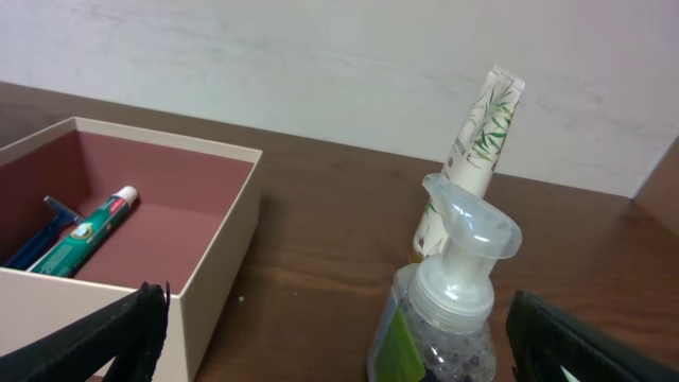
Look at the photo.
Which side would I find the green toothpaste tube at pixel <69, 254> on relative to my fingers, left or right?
I'm going with left.
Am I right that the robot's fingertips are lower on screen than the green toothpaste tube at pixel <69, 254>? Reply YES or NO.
YES.
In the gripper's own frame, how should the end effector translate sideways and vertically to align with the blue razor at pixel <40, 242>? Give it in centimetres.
Go 25.8 centimetres left and 9.4 centimetres down.
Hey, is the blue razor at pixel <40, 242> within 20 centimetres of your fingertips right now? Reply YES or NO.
NO
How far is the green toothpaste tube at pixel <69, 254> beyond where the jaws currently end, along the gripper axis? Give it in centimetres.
About 16.3 centimetres.
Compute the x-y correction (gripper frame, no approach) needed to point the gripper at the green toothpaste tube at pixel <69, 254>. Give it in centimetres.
It's 22.4 centimetres left and 9.6 centimetres down.
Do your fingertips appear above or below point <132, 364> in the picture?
In the picture, the fingertips are above point <132, 364>.
